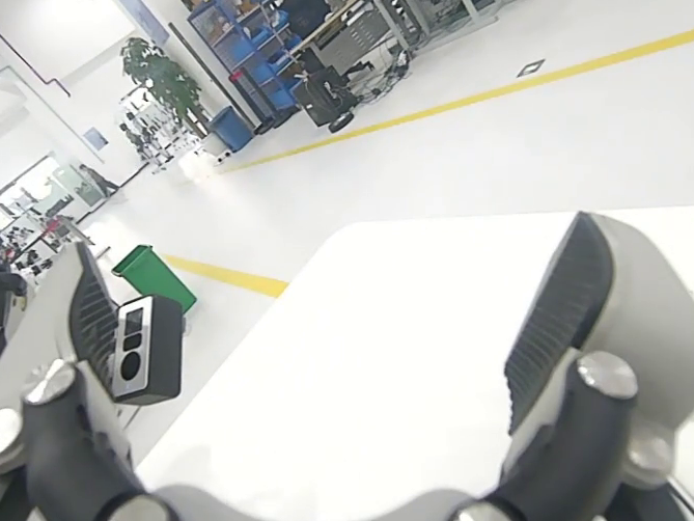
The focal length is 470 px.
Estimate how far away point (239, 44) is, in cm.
518.8
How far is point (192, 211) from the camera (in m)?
5.034
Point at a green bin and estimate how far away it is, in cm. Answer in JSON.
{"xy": [139, 268], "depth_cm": 275.6}
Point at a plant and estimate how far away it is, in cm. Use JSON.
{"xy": [148, 65], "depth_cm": 582.3}
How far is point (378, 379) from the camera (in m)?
0.434
